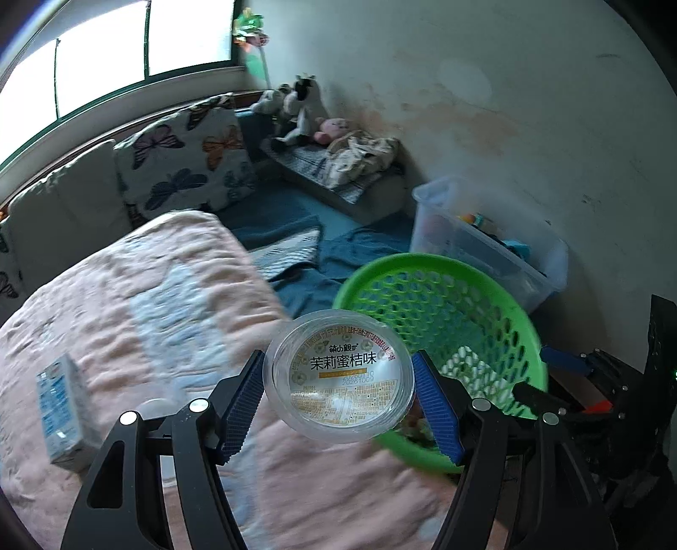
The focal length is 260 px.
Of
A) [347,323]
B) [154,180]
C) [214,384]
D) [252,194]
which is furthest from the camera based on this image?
[252,194]

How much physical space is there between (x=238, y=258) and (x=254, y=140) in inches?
40.12

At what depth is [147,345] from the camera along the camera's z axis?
21.9cm

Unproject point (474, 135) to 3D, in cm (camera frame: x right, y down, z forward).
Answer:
(43.9, -49.1, 64.9)

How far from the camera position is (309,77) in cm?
87.9

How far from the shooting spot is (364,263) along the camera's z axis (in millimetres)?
772

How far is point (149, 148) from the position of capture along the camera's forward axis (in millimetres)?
679

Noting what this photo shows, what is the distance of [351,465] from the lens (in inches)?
6.56

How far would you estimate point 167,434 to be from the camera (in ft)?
0.199

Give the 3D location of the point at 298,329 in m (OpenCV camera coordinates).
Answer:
(-0.020, 0.021, 0.129)

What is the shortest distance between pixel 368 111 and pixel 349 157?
292 mm

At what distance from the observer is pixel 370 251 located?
81.5 centimetres

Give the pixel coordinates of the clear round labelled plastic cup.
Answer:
(339, 381)

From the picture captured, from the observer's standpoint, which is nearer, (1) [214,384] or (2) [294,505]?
(2) [294,505]

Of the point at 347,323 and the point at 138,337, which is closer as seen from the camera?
the point at 347,323

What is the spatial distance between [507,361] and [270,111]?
130.8 cm

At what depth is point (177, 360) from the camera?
215mm

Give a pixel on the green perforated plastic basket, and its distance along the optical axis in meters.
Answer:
(487, 296), 0.329 meters

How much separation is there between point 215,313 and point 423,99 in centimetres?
92.8
